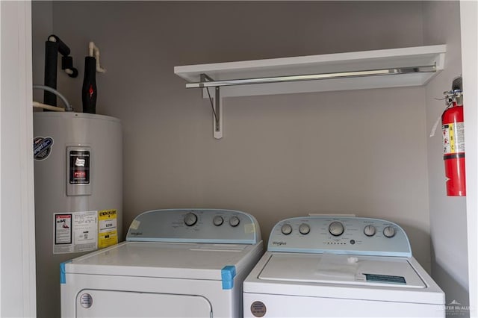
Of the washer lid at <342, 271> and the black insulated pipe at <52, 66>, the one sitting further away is the black insulated pipe.
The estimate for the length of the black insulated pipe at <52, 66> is 32cm.
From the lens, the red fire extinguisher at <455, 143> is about 183cm away.
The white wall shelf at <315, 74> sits 237cm from the camera.
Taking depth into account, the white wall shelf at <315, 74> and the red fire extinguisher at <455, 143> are 74cm apart.
